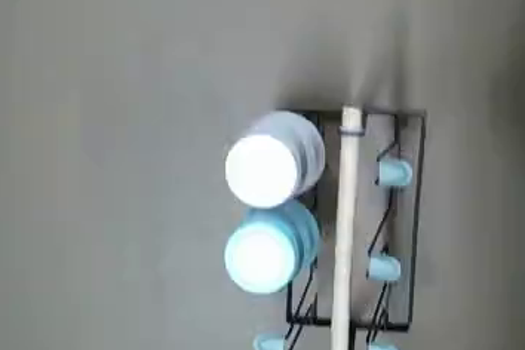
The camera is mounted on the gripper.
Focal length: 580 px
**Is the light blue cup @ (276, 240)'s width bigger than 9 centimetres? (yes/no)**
no

